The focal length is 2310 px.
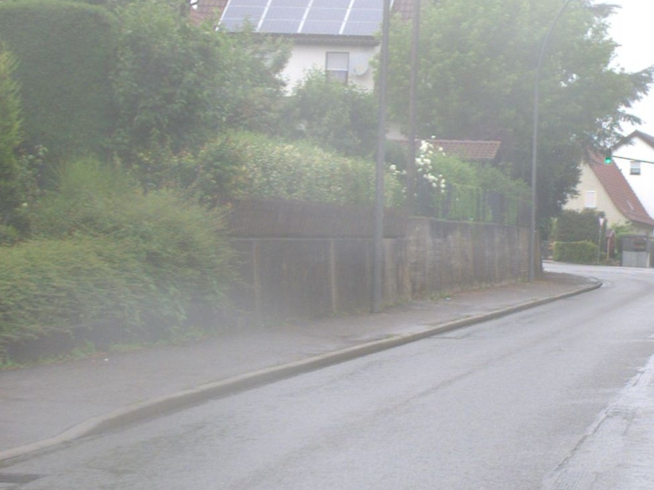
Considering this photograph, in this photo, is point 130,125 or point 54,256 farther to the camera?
point 130,125

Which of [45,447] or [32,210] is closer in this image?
[45,447]

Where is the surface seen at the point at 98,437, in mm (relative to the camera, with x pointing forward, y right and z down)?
(17240, -1699, 1428)

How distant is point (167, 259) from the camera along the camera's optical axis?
27.6 meters

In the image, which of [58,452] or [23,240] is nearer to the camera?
[58,452]

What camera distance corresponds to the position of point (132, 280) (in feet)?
86.1

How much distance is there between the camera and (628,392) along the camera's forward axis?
923 inches

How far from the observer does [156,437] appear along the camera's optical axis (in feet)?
57.7

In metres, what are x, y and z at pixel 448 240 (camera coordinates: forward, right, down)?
(50.24, 2.65, -0.09)

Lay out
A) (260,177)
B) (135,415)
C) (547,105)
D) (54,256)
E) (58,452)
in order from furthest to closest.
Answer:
(547,105) > (260,177) > (54,256) > (135,415) > (58,452)

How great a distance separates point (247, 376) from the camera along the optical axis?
77.6 feet

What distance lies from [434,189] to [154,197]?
2105cm

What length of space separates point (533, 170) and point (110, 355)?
48529 mm

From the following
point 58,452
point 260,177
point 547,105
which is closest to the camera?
point 58,452

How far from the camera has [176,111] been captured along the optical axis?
31.5 m

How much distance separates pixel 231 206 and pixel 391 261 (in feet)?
39.0

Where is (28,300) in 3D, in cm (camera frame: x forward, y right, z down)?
(2249, -289, 54)

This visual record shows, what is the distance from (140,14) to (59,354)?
49.9 ft

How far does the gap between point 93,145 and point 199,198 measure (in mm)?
1827

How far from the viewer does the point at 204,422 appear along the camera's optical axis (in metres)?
19.0

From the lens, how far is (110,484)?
14278 millimetres

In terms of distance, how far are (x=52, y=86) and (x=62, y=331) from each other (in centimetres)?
891

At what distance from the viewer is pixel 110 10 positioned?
31837 mm
